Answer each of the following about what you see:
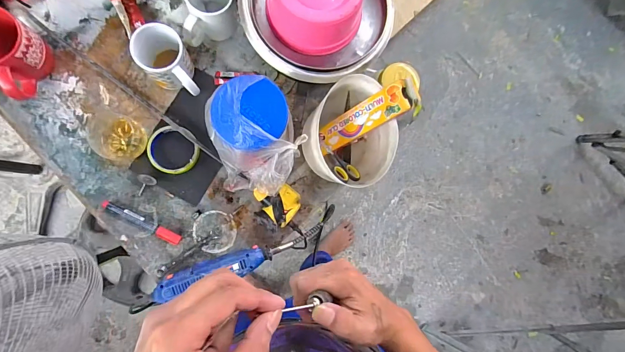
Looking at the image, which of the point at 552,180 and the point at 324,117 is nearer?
the point at 324,117

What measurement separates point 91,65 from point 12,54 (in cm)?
11.6

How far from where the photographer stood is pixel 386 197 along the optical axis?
1443 millimetres

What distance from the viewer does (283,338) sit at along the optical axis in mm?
367

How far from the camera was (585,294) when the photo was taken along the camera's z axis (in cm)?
155.4

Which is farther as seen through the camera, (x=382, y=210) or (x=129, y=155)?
(x=382, y=210)

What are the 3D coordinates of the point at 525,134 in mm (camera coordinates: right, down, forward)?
(1011, -198, 1561)

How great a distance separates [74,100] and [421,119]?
4.227 feet

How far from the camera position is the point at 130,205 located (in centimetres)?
59.5

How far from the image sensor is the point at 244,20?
53.0 centimetres

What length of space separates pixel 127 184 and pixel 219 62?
0.931 feet

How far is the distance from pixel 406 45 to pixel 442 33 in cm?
19.9

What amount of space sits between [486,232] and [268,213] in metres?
1.28

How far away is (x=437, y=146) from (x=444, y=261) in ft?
1.68

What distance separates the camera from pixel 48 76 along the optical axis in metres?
0.59

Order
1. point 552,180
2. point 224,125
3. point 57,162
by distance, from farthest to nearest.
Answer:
point 552,180 > point 57,162 > point 224,125

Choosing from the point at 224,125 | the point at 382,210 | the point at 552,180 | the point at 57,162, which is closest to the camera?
the point at 224,125

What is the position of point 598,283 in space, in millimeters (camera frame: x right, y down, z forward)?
(1351, 508, 1556)

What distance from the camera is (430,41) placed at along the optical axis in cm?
151.8

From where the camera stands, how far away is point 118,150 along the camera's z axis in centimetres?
59.6

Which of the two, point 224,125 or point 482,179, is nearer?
point 224,125

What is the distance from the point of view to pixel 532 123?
157.0cm

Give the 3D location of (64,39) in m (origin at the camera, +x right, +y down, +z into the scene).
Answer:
(-0.452, -0.248, 0.599)
